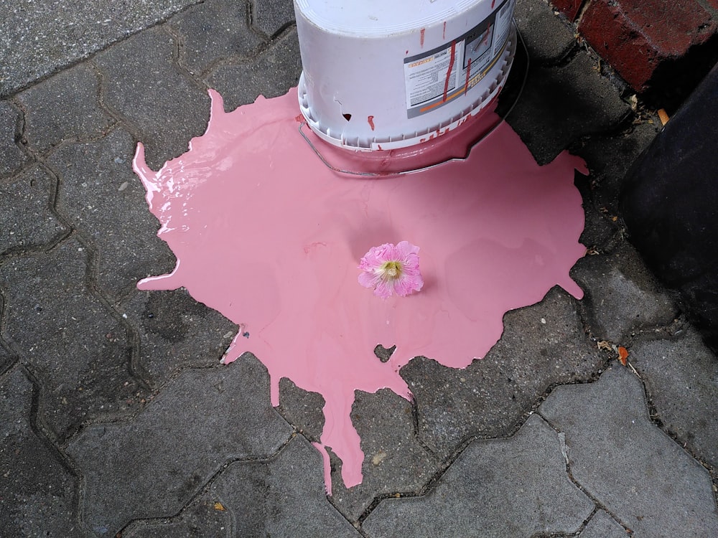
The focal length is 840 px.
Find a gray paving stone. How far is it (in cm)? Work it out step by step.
Location: (502, 376)
Endpoints: (419, 427), (581, 326)
Apparent size = √((581 − 419)² + (427 − 326)²) = 191 px
Physical size ≈ 20.7 cm
Distance = focal length × physical size ÷ apparent size = 840 × 20.7 ÷ 191 = 91.0 cm
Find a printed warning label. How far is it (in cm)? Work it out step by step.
Location: (431, 75)
Endpoints: (406, 100), (460, 49)
Apparent size = √((460 − 406)² + (100 − 49)²) = 74 px
Physical size ≈ 7.5 cm
Distance = focal length × physical size ÷ apparent size = 840 × 7.5 ÷ 74 = 85.1 cm
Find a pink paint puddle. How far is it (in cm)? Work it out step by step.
Location: (320, 240)
Endpoints: (159, 233), (571, 265)
Apparent size = √((571 − 159)² + (265 − 233)²) = 413 px
Physical size ≈ 47.3 cm
Distance = focal length × physical size ÷ apparent size = 840 × 47.3 ÷ 413 = 96.2 cm
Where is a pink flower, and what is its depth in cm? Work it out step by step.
Location: (391, 270)
Endpoints: (361, 272), (418, 267)
Apparent size = √((418 − 361)² + (272 − 267)²) = 57 px
Physical size ≈ 6.3 cm
Distance = focal length × physical size ÷ apparent size = 840 × 6.3 ÷ 57 = 92.8 cm
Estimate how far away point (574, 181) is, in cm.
97.0
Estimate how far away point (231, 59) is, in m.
1.049
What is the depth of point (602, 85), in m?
1.015
